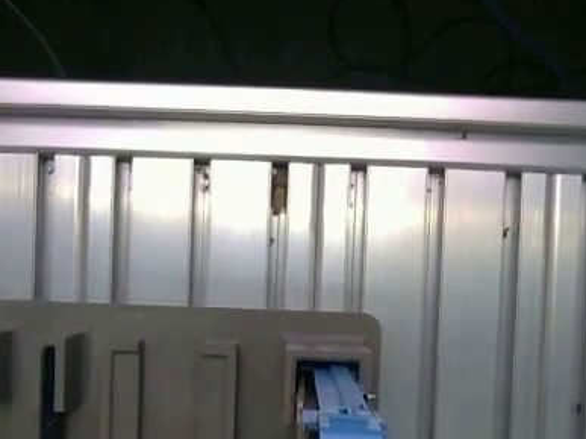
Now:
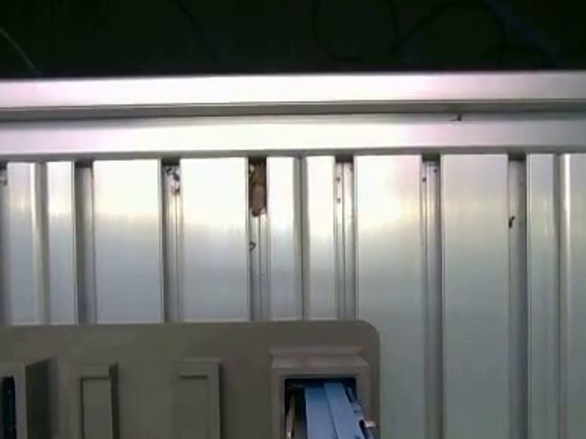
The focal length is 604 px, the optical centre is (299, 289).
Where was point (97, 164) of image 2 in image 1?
[136, 160]
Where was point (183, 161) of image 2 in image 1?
[214, 162]
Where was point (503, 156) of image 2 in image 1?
[501, 173]
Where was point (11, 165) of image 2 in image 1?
[58, 157]
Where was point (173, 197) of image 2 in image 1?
[202, 194]
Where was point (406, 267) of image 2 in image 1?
[409, 268]
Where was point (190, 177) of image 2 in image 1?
[218, 177]
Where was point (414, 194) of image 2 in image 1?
[419, 203]
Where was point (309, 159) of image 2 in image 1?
[327, 166]
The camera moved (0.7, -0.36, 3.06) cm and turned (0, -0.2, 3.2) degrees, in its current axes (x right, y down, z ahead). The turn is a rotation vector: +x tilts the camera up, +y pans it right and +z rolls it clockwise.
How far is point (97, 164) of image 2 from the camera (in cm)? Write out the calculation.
Match in image 1: (136, 160)
Lens distortion: small
With the camera's turn undone = (136, 160) rotated by (0, 0.2, -3.2) degrees = (131, 169)
Parallax in x = 131 - 97 = 34 px
Pixels from centre = 131 - 299 = -168 px
Depth = (focal length * move right - pixels from centre * move ahead) / parallax = (604 * 0.7 - (-168) * 3.06) / 34 = (422.8 - (-514.08)) / 34 = 936.88 / 34 = 27.6 cm
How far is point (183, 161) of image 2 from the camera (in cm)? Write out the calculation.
Match in image 1: (214, 162)
Lens distortion: small
With the camera's turn undone = (214, 162) rotated by (0, 0.2, -3.2) degrees = (209, 167)
Parallax in x = 209 - 183 = 26 px
Pixels from centre = 209 - 299 = -90 px
Depth = (focal length * move right - pixels from centre * move ahead) / parallax = (604 * 0.7 - (-90) * 3.06) / 26 = (422.8 - (-275.4)) / 26 = 698.2 / 26 = 26.9 cm
